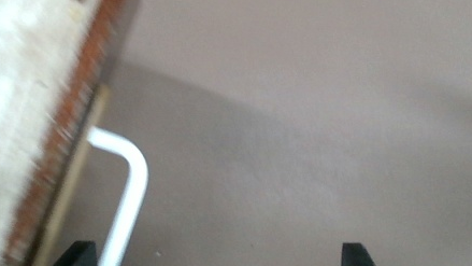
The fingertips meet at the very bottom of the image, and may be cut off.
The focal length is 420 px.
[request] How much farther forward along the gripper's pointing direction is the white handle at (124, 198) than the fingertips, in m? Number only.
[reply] 0.161
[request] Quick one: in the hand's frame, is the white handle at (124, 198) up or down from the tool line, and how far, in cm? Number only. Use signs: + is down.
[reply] 2.4
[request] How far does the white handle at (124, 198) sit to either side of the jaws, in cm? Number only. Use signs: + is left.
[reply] 8.5
